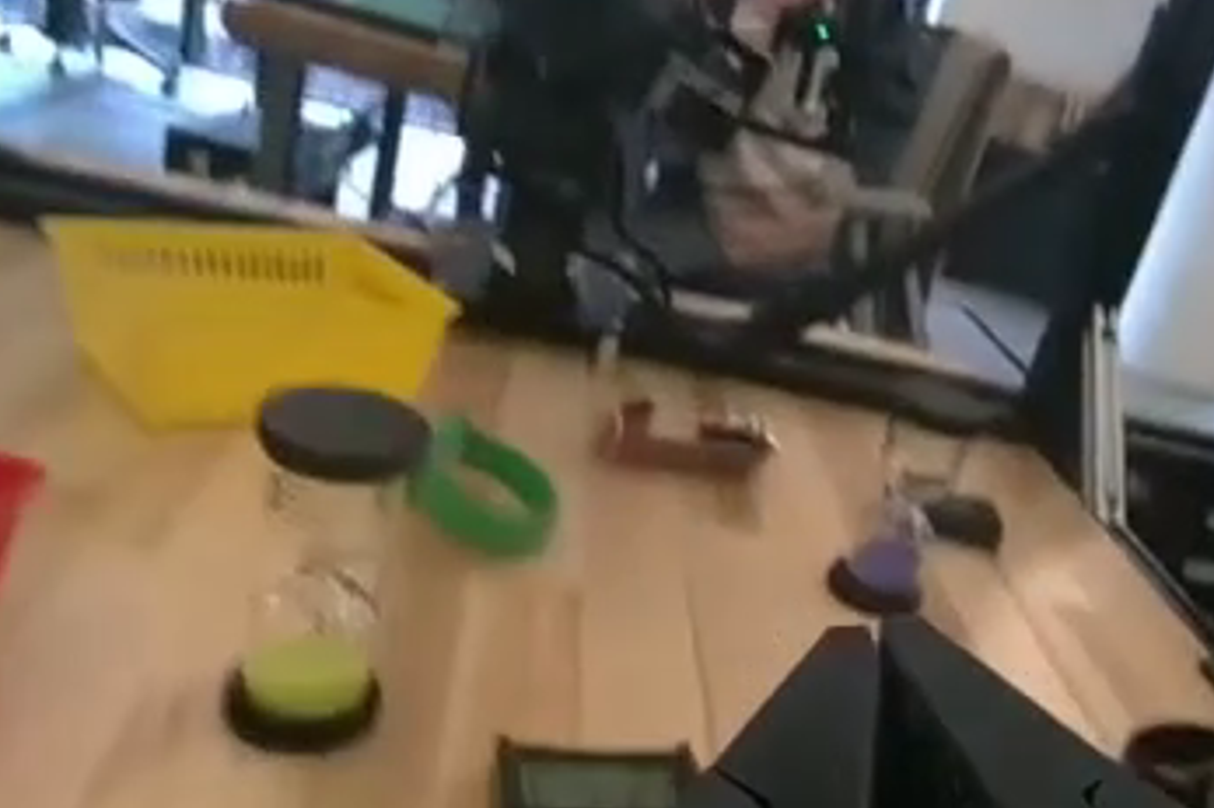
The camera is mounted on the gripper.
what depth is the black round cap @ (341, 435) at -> around 12.0 in
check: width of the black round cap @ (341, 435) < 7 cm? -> yes
